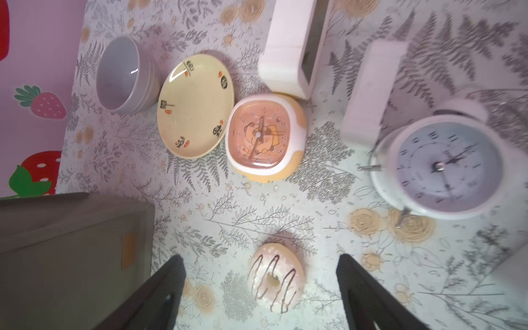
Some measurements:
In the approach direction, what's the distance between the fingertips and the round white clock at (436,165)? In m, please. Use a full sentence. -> Counting only the direction the gripper points, the round white clock at (436,165) is ahead of the jaw tips by 0.067 metres.
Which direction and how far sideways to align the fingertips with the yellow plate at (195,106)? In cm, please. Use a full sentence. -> The TCP must translate sideways to align with the yellow plate at (195,106), by 10.9 centimetres left.
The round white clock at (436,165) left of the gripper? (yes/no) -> no
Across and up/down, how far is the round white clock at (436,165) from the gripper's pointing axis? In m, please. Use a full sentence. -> The alignment correction needed for the round white clock at (436,165) in the tool frame is 0.137 metres right and 0.021 metres up.
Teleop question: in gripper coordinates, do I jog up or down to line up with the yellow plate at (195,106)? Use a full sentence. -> In gripper coordinates, pointing straight at the yellow plate at (195,106) requires the gripper to move up.
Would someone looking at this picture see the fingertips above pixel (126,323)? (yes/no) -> Yes.
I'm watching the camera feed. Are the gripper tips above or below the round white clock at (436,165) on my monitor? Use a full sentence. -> In the image, the gripper tips are below the round white clock at (436,165).
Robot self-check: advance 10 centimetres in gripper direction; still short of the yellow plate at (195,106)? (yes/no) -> yes
